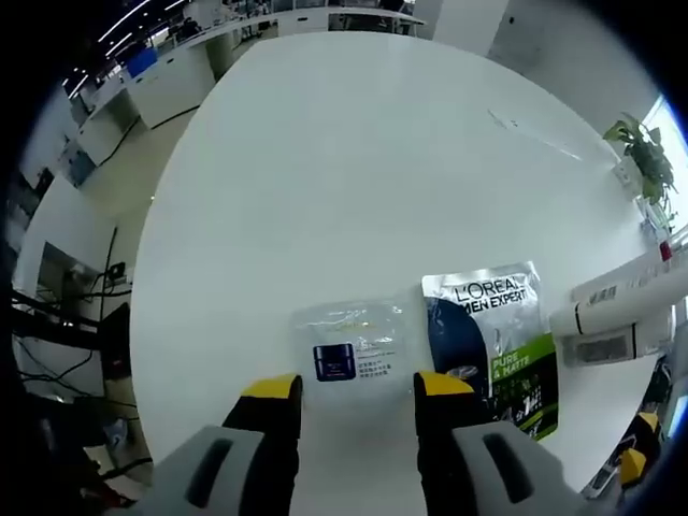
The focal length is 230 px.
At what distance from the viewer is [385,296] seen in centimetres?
13.8

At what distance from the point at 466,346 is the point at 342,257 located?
0.323 feet

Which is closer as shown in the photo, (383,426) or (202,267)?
(383,426)

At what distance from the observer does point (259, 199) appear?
0.512 feet

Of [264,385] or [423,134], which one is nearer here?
[264,385]

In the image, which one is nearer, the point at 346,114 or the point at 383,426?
the point at 383,426

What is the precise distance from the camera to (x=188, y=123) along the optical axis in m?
0.196

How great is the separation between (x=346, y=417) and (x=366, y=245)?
10.9 cm

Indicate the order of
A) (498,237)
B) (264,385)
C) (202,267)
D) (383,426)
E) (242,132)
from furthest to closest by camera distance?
(242,132) > (498,237) > (202,267) > (383,426) > (264,385)

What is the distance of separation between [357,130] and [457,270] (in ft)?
0.511

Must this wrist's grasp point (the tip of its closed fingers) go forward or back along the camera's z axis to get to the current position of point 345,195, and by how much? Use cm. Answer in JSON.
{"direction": "forward", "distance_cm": 3.6}

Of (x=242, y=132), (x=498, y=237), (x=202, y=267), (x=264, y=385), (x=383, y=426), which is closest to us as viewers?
(x=264, y=385)

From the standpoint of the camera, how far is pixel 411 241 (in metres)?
0.152

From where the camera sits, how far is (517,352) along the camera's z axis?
0.414 feet

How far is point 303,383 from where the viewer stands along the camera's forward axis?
118 mm

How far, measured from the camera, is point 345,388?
119 millimetres

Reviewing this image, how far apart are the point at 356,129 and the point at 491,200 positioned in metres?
0.143

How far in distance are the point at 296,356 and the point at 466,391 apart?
9.3 cm

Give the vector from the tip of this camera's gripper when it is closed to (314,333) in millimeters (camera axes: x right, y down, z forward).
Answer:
(-20, -14, 4)

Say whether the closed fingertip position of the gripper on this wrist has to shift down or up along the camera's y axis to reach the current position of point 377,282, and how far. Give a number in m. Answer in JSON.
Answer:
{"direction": "up", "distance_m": 0.044}

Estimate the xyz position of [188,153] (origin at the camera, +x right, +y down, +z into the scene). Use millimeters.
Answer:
(-181, -130, 174)

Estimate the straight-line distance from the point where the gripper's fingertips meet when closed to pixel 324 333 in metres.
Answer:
0.021

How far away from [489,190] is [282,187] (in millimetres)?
183

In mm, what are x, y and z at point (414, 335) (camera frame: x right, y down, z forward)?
(37, 39, 131)

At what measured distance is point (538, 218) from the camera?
0.566 feet

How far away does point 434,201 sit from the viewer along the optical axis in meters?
0.165

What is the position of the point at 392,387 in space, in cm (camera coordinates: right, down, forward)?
(2.3, 6.8, 12.1)
